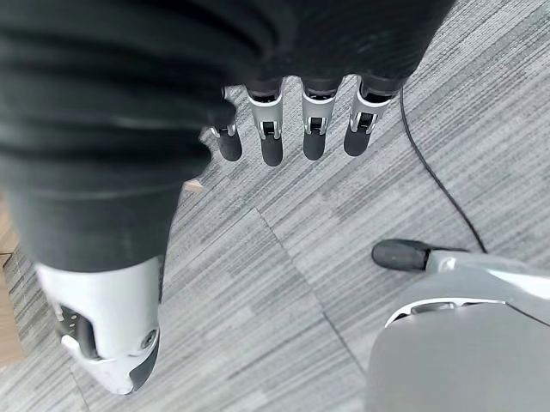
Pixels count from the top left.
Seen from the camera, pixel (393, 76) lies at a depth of 3.6 in.
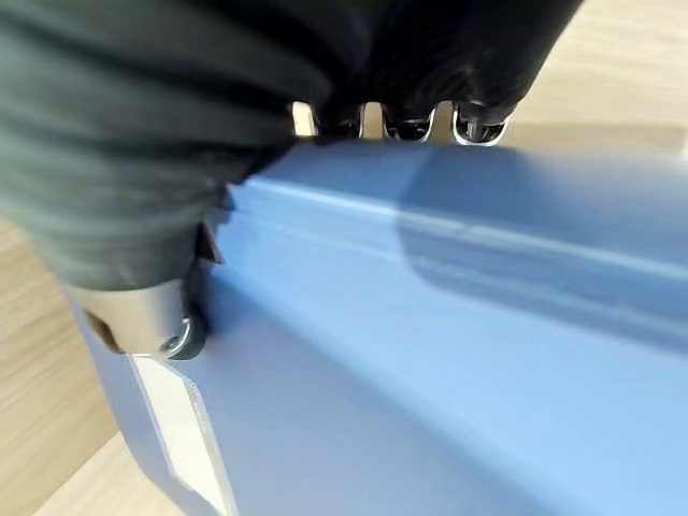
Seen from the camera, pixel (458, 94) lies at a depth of 3.2 in.
